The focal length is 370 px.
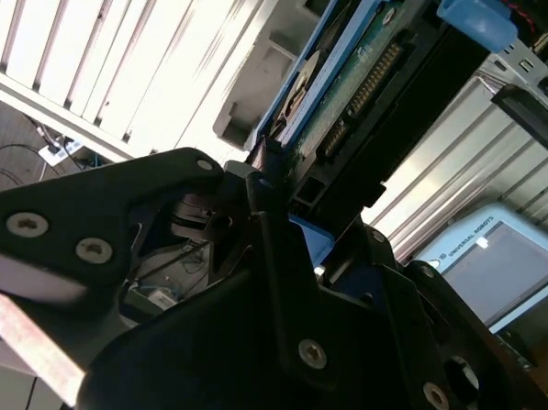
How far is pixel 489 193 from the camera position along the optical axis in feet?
1.678

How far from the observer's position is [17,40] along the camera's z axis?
1.388 feet

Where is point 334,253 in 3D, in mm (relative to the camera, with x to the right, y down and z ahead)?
(22, 18, 131)

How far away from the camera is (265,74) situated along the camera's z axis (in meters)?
0.424

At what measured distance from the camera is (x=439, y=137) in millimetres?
469

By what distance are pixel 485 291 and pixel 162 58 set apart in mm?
578

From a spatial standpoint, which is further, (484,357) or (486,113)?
(486,113)

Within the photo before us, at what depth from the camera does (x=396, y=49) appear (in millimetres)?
98

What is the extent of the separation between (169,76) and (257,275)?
0.415 meters

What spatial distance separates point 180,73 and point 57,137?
117.8cm

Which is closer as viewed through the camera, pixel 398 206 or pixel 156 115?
pixel 156 115

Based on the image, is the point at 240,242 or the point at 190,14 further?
the point at 190,14

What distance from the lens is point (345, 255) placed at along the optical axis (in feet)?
0.415

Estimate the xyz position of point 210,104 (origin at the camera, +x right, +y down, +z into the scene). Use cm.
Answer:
(-7.9, -12.7, 45.7)

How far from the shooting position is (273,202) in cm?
10.9

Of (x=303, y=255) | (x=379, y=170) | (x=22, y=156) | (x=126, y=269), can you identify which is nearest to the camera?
(x=126, y=269)

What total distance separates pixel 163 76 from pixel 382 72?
1.297 ft

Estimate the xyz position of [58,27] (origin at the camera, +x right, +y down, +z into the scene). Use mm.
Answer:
(-248, -204, 414)

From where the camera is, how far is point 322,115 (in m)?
0.128

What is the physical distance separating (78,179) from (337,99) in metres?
0.081

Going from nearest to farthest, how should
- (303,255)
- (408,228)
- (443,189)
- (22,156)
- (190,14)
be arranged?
(303,255) < (190,14) < (443,189) < (408,228) < (22,156)

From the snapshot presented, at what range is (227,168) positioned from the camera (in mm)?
119
